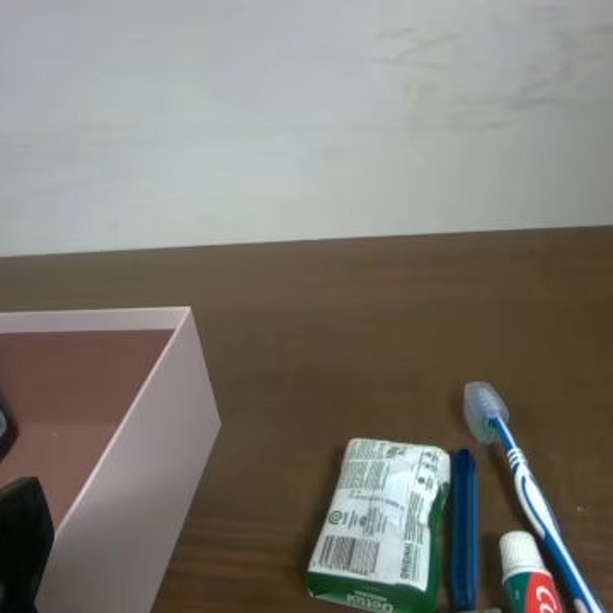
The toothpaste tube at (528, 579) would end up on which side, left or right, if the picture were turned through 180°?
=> left
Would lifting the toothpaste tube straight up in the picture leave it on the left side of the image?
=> no
